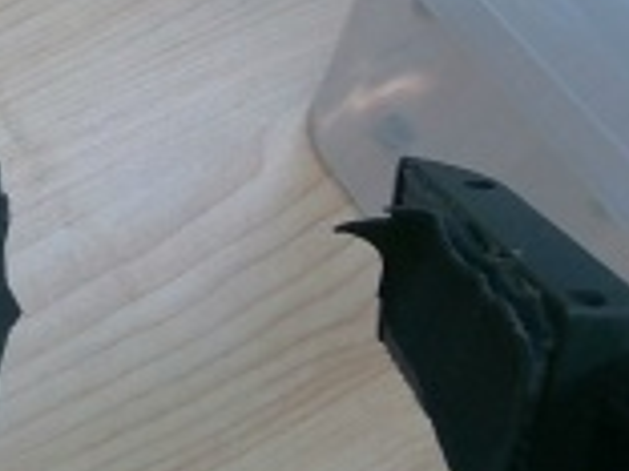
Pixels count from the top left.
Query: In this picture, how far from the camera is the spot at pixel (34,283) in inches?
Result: 9.5 inches
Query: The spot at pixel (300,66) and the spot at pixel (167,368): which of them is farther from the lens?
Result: the spot at pixel (300,66)
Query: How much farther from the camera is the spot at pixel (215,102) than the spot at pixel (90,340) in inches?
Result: 1.6 inches
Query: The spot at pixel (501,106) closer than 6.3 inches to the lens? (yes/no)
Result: no
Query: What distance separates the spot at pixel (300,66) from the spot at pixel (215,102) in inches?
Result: 1.3 inches
